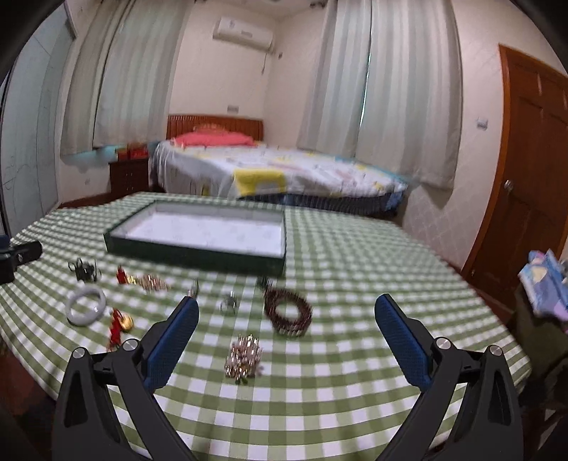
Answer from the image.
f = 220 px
> Which would the camera see as farther away: point [259, 196] or point [354, 176]?
Point [354, 176].
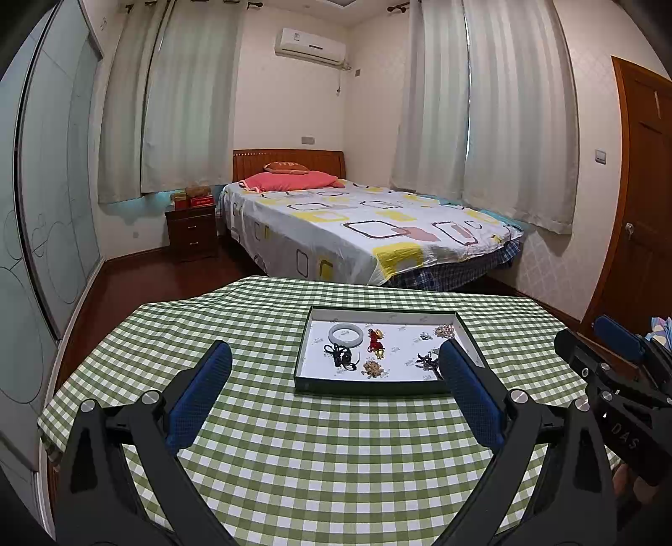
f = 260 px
> Which would the camera see as farther away: point [350, 492] or point [355, 371]?
Point [355, 371].
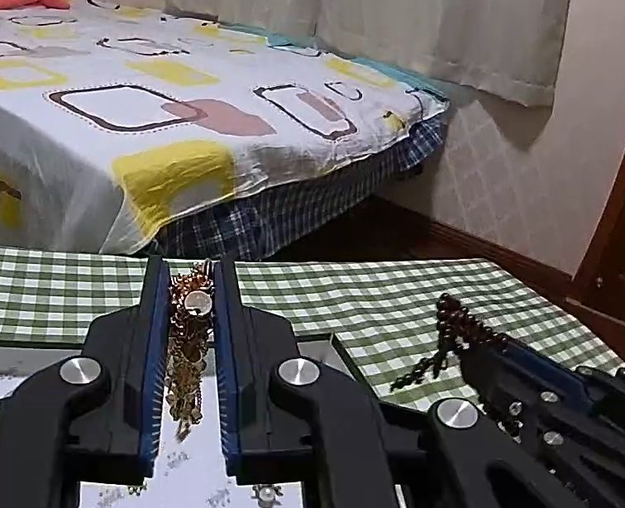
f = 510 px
> Which would the camera see as farther away: point [274, 114] or point [547, 93]?
Point [547, 93].
